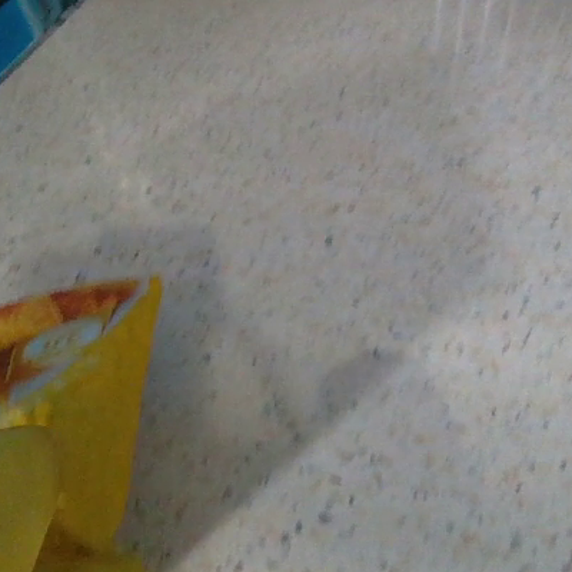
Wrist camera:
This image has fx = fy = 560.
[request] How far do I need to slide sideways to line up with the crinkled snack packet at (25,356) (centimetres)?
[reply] left: 8.3cm
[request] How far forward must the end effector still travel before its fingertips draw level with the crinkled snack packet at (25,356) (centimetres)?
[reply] 5.2cm
